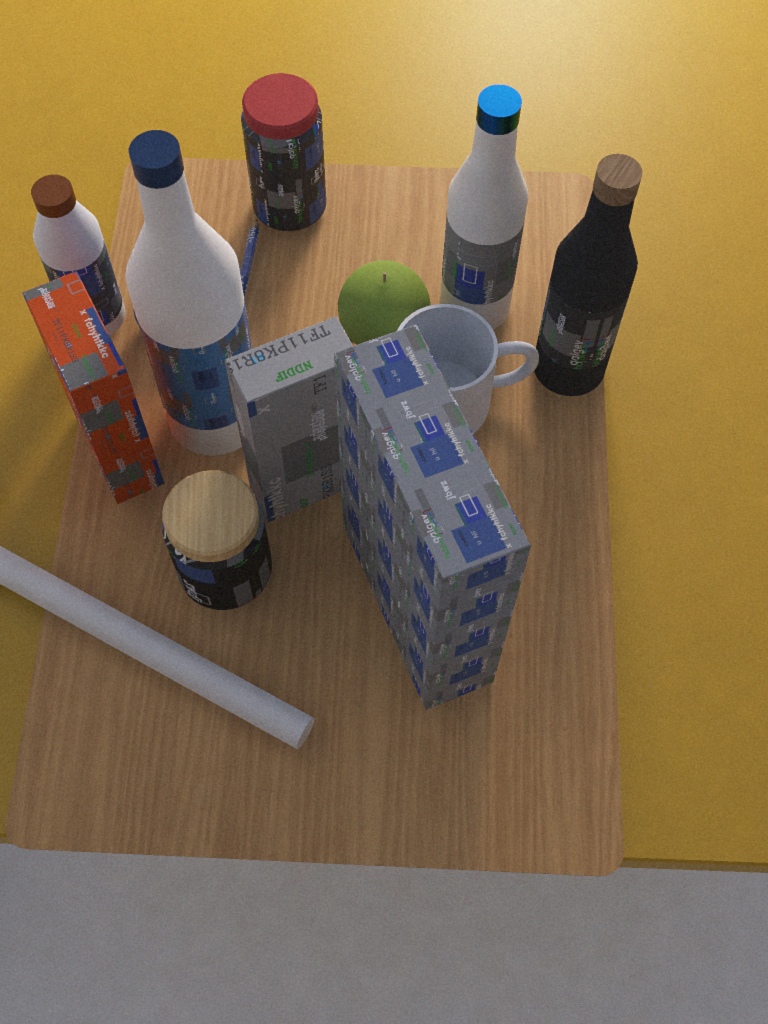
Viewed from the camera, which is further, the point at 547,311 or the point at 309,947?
the point at 309,947

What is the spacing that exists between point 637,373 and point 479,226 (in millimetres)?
200

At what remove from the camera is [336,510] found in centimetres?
93.9

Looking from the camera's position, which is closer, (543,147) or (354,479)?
(354,479)

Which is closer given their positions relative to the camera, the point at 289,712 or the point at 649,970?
the point at 289,712

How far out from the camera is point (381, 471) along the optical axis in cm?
70.9

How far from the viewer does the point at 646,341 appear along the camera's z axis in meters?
1.01

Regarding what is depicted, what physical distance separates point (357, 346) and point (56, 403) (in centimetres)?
36.3

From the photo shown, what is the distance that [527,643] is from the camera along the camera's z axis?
89.1 centimetres

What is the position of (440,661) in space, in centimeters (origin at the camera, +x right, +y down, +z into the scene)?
(3.7, 9.7, 78.1)

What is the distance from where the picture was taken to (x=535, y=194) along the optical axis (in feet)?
3.55

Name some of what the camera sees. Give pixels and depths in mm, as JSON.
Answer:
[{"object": "box", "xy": [290, 417], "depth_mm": 816}]

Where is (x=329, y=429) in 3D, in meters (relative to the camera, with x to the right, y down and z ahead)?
(-0.039, -0.058, 0.854)

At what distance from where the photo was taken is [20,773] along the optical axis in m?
0.85

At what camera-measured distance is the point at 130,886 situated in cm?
171.7

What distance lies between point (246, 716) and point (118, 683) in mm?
103

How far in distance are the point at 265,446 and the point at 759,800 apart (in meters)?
0.42

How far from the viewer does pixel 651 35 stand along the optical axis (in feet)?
3.85
